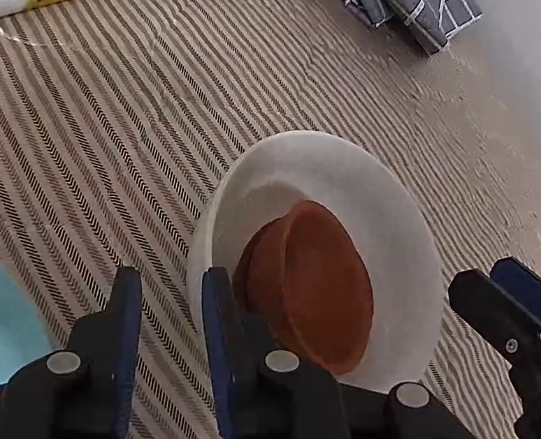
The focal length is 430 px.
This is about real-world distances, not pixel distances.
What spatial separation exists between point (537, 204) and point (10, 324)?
52.0 cm

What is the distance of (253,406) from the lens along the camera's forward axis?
7.7 cm

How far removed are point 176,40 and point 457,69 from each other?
355 millimetres

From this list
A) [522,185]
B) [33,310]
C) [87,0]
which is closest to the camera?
[33,310]

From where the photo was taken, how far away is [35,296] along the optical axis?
15.7 cm

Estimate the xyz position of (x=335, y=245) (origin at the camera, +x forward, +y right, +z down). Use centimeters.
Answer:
(18.8, 2.9, 1.2)

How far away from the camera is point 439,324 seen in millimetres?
187

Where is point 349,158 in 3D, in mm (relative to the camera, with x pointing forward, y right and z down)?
(198, 38, -28)

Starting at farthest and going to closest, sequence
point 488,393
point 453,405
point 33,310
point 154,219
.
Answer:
1. point 488,393
2. point 453,405
3. point 154,219
4. point 33,310

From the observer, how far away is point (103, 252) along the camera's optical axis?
0.587 ft

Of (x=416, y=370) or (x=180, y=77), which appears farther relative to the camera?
(x=180, y=77)

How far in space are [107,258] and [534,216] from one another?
44.8 cm

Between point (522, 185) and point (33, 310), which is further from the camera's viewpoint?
point (522, 185)

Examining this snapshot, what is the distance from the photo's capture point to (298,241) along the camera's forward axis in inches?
6.81

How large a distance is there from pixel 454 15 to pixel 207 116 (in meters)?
0.42

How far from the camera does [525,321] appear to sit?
0.14 metres

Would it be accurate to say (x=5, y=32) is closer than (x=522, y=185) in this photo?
Yes

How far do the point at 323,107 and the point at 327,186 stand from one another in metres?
0.11

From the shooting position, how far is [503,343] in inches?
5.54

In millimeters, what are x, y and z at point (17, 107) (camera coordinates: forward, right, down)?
(179, -122, -54)

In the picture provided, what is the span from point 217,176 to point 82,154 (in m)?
0.07

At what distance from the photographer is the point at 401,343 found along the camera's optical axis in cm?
19.0

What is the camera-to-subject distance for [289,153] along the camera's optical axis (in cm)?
18.4
